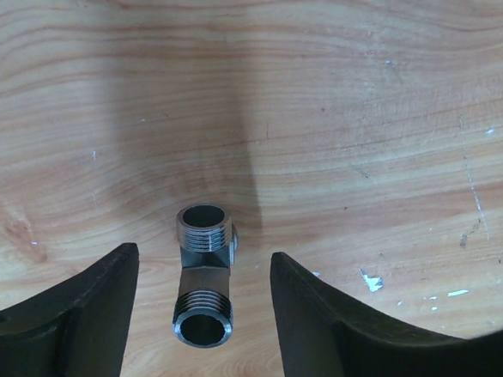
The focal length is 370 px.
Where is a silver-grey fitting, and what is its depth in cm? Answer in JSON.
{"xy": [205, 229], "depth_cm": 13.2}
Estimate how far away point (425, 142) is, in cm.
13.9
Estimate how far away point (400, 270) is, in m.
0.172
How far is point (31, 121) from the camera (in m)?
0.143
